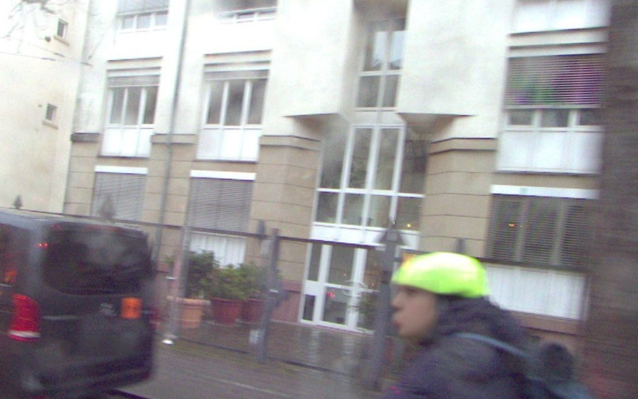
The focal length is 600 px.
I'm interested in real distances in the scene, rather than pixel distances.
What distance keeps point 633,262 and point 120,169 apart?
17.0 meters

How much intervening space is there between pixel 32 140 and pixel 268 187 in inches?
619

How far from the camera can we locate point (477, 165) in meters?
14.3

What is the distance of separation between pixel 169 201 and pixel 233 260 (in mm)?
2749

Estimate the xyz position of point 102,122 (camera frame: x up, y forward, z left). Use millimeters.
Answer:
(2391, 19129, 6951)

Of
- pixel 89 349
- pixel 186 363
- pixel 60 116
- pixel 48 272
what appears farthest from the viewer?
pixel 60 116

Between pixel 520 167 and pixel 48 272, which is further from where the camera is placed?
pixel 520 167

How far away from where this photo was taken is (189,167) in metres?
17.4

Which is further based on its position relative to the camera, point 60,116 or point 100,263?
point 60,116

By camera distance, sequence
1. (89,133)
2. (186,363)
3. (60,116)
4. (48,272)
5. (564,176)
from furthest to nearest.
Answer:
(60,116) > (89,133) > (564,176) > (186,363) > (48,272)

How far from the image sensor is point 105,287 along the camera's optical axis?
5.39 meters

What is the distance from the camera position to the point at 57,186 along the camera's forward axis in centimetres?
2766

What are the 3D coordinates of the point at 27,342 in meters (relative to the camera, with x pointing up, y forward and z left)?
(-1.11, 4.61, 2.37)

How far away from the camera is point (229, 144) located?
56.6 feet

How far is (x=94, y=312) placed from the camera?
522cm

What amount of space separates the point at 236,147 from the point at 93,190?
5.28 m

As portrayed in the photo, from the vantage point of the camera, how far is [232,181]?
16863 millimetres

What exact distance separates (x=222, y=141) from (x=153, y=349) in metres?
12.0

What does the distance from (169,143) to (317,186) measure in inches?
183

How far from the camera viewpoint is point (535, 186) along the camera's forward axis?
542 inches

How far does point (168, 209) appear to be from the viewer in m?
17.5

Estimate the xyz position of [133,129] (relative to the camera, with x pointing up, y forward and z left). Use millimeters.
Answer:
(2112, 18763, 5831)

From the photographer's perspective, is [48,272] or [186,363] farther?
[186,363]
